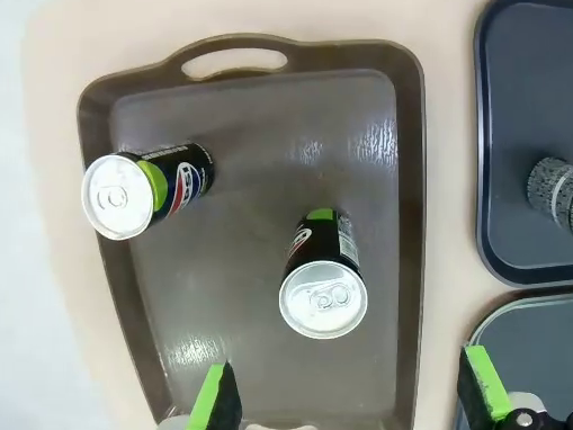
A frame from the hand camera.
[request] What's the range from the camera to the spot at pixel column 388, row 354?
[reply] 36.9 cm
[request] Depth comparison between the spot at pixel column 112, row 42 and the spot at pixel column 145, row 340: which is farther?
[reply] the spot at pixel column 145, row 340
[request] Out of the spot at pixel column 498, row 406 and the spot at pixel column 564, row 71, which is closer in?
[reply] the spot at pixel column 498, row 406
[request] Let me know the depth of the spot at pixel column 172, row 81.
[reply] 31.7 cm
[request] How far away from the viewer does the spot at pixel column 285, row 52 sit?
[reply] 28.5 cm
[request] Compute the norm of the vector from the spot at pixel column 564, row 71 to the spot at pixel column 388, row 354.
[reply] 30.7 cm
